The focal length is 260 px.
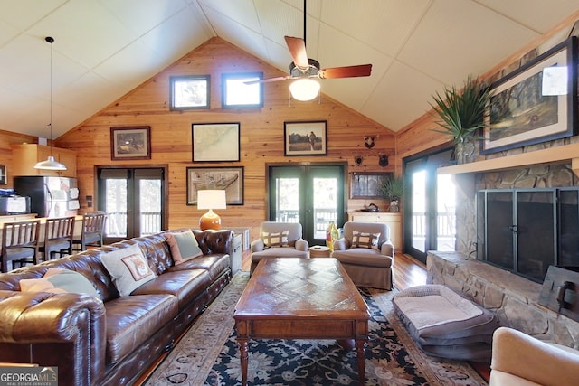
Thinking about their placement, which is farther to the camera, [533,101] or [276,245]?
[276,245]

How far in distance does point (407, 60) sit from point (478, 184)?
6.03 feet

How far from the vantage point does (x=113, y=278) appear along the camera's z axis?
229 centimetres

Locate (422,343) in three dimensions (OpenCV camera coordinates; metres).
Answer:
(1.10, 1.24, 2.12)

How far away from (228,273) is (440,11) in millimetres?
3984

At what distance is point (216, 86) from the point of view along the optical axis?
6141mm

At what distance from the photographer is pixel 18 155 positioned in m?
5.63

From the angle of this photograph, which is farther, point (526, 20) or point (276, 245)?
point (276, 245)

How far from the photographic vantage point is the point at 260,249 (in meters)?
3.98

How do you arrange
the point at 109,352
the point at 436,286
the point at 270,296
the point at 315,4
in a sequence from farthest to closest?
1. the point at 315,4
2. the point at 436,286
3. the point at 270,296
4. the point at 109,352

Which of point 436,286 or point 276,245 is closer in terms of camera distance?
point 436,286

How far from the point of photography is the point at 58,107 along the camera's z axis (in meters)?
5.64

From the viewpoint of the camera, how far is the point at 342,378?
1.84 metres

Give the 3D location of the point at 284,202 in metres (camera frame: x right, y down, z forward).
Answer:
(-0.12, 0.24, 6.19)

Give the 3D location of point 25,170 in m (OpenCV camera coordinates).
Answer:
(-5.73, -0.49, 5.58)

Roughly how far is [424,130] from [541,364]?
3.88 m

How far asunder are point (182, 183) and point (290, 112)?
3119 millimetres

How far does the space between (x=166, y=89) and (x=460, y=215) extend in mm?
6603

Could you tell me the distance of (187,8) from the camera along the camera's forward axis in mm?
4926

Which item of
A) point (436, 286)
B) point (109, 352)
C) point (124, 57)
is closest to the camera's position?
point (109, 352)

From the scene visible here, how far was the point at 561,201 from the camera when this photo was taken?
81.1 inches

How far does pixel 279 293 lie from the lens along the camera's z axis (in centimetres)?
214

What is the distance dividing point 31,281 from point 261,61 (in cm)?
587
